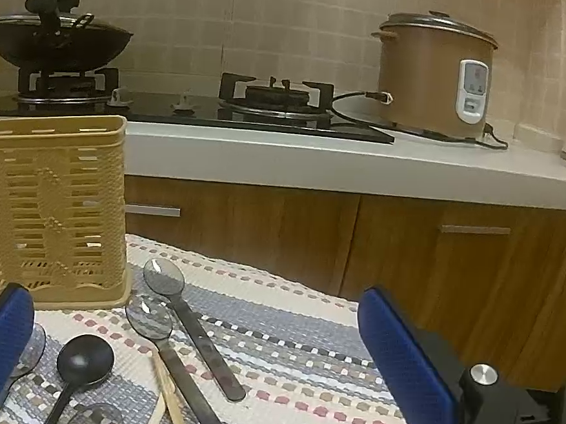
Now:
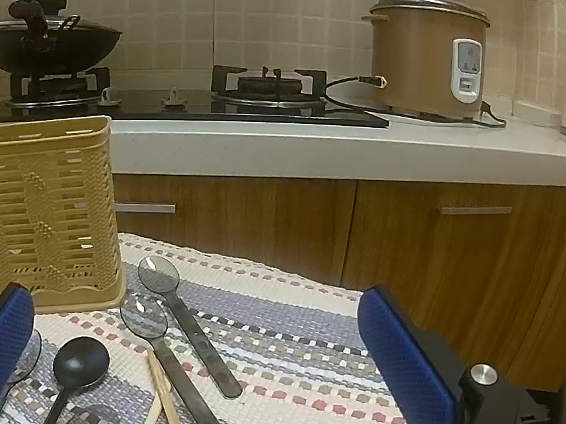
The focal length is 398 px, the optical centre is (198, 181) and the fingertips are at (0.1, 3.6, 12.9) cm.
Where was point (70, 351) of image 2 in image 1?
[74, 348]
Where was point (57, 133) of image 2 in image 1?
[72, 129]
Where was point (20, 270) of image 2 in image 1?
[27, 264]
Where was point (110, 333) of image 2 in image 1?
[114, 333]
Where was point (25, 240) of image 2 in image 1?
[34, 235]
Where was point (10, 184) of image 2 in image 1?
[23, 177]
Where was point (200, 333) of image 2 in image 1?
[204, 337]
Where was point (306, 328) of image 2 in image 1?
[309, 336]
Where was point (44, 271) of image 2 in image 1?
[51, 266]
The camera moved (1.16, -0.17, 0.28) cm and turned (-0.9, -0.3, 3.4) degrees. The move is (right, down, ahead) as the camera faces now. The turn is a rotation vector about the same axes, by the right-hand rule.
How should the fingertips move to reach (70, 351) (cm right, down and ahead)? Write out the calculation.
In image 1: (74, 348)
Lens distortion: too large to triangulate
Depth ≈ 23.6 cm
Right of the camera ≈ -8.4 cm
Down from the camera ≈ 11.2 cm
Offset = (right, down, depth) - fingertips = (-8.4, 11.2, 23.6) - (0.1, 3.6, 12.9) = (-8.5, 7.6, 10.7) cm
Between the fingers? no
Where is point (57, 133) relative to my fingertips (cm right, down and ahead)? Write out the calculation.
In image 1: (72, 129)
Lens distortion: too large to triangulate
Depth ≈ 32.7 cm
Right of the camera ≈ -12.1 cm
Down from the camera ≈ -4.2 cm
Offset = (right, down, depth) - fingertips = (-12.1, -4.2, 32.7) - (0.1, 3.6, 12.9) = (-12.2, -7.8, 19.8) cm
Between the fingers? no
